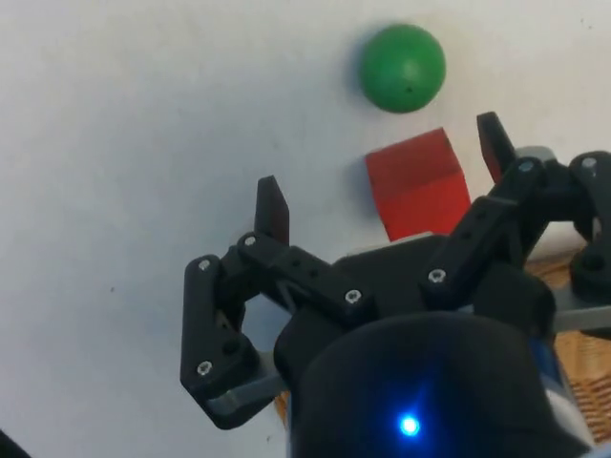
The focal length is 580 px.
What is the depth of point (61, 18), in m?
0.300
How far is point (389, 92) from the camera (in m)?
0.288
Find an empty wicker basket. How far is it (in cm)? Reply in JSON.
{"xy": [583, 381], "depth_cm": 48.3}
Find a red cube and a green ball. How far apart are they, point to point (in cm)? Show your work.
Red cube: pixel (419, 191), depth: about 31.5 cm
Green ball: pixel (401, 68), depth: about 28.0 cm
Offset across the image: about 5.8 cm
Depth offset = 31.5 - 28.0 = 3.5 cm
Total distance = sqrt(offset across the image^2 + depth offset^2) = sqrt(5.8^2 + 3.5^2) = 6.8 cm
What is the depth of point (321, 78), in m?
0.326
